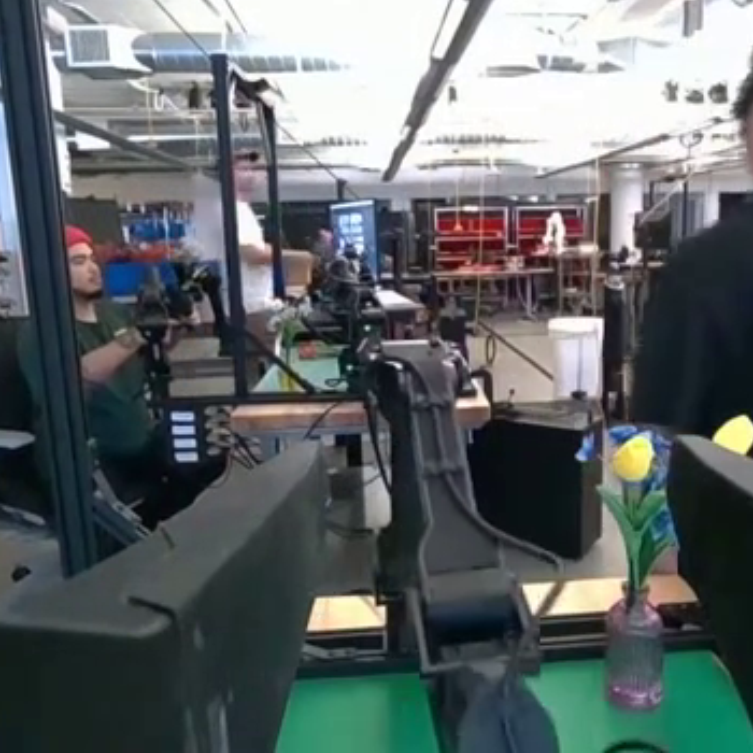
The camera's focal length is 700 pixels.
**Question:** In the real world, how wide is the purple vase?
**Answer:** Approximately 5.8 centimeters

